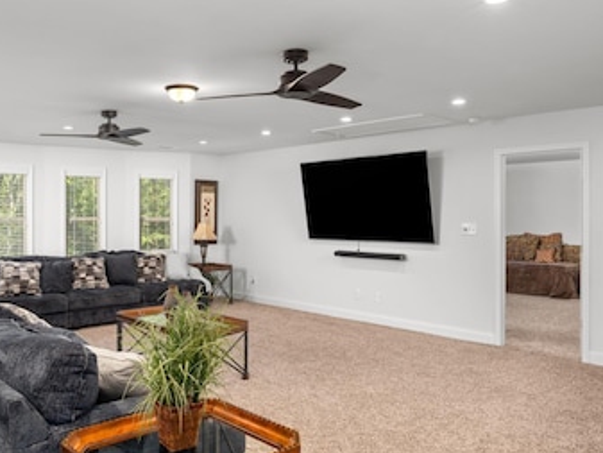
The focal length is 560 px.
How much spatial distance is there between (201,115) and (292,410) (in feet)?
9.89

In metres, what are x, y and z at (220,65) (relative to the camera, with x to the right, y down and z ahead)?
(-0.55, -1.08, 3.69)

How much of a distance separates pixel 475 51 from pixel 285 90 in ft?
4.01

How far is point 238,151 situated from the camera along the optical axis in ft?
28.7

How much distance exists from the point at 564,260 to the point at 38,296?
8.54m

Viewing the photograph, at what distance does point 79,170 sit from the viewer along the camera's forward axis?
7654 millimetres

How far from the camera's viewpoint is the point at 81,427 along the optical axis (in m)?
2.04

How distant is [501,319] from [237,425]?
481cm

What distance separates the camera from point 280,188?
849 centimetres

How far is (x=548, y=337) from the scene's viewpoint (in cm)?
684

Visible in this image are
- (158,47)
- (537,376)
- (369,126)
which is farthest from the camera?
(369,126)

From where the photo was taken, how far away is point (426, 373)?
5164 mm

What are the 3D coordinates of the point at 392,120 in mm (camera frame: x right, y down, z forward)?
(931, -1127, 6166)

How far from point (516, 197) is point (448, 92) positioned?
22.9 ft

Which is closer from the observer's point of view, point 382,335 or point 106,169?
point 382,335

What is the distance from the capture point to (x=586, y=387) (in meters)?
4.97

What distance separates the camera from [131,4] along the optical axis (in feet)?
8.51

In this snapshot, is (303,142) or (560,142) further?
(303,142)

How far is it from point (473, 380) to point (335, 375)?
1131 mm

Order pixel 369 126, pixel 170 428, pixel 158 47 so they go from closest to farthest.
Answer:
pixel 170 428 < pixel 158 47 < pixel 369 126

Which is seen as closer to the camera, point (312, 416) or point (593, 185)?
point (312, 416)

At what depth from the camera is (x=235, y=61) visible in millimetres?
3626

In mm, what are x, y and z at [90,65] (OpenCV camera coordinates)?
(-1424, -1086, 3596)
